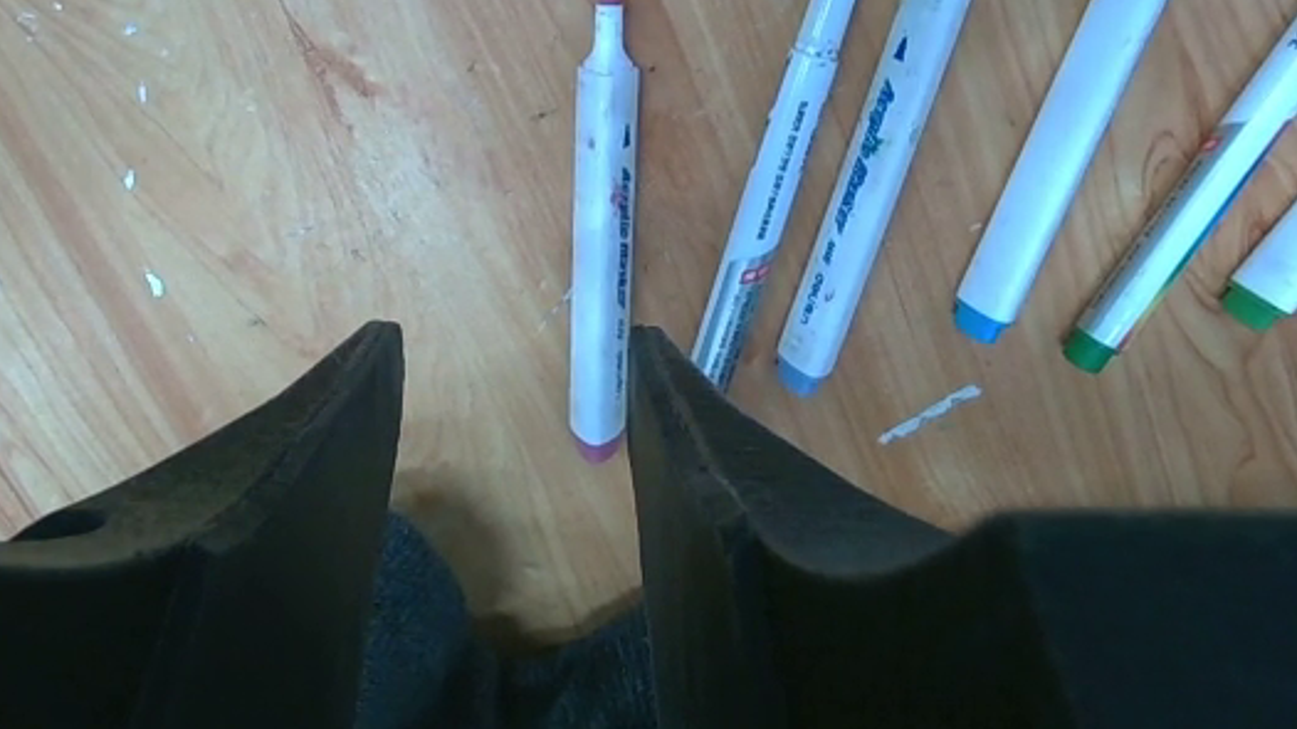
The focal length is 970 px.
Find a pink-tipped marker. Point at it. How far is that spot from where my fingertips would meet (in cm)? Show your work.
Where the fingertips would meet: at (511, 350), depth: about 14.9 cm
Pink-tipped marker: at (606, 80), depth: about 19.3 cm
Ahead = object depth - fingertip depth = 19.3 - 14.9 = 4.4 cm
Right of the fingertips: about 1.7 cm
Down from the fingertips: about -4.8 cm
Distance = sqrt(ahead^2 + right^2 + down^2) = sqrt(4.4^2 + 1.7^2 + (-4.8)^2) = 6.7 cm
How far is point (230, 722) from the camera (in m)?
0.070
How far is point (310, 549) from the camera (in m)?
0.093
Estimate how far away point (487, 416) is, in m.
0.236
